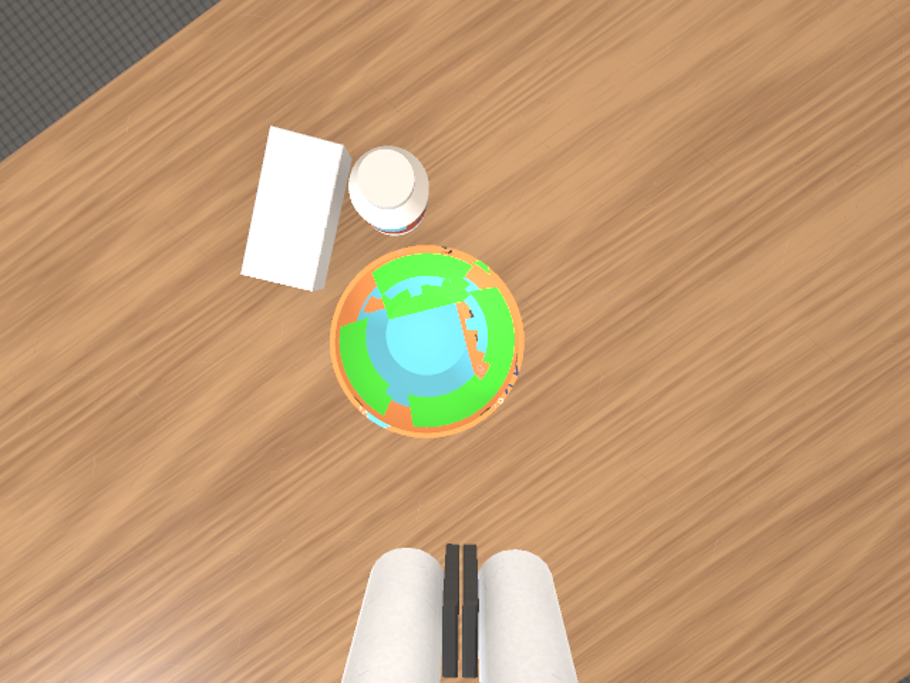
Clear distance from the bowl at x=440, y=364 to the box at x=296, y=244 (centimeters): 1.9
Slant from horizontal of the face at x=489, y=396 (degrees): 70
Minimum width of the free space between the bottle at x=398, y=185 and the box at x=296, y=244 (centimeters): 1.2
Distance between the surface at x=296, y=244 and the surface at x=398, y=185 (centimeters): 9.4
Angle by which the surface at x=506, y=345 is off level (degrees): 65
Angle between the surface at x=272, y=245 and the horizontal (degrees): 0
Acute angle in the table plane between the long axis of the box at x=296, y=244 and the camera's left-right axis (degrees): 76
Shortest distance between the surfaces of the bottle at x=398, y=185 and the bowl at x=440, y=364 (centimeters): 1.2
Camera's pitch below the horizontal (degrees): 82
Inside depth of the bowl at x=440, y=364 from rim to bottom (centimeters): 4.9
